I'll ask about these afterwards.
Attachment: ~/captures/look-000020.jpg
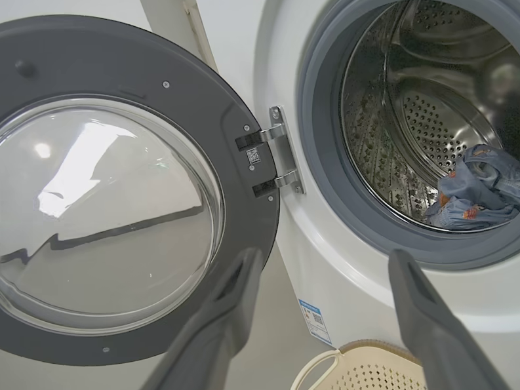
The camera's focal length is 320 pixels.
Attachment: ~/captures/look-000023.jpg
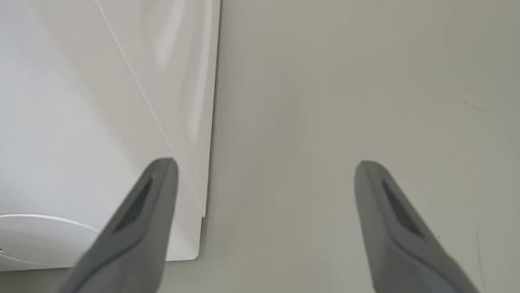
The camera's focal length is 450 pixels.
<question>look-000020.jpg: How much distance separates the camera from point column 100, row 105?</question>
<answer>Roughly 40.9 cm.</answer>
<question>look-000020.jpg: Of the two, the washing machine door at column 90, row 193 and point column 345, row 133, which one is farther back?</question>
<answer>Point column 345, row 133.</answer>
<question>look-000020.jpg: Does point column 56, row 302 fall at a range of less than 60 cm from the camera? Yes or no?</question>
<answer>Yes.</answer>
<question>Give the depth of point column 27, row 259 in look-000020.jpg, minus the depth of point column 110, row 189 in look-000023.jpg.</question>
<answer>15.3 cm.</answer>
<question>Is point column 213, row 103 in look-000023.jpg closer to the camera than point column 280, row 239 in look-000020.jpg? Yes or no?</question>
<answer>Yes.</answer>
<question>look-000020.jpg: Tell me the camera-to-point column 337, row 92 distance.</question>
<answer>Roughly 44.4 cm.</answer>
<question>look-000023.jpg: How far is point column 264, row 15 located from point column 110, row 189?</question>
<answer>Roughly 39.3 cm.</answer>
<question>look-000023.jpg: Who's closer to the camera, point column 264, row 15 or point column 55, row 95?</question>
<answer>Point column 55, row 95.</answer>
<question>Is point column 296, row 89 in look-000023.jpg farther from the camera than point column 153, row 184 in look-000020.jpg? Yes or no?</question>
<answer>Yes.</answer>
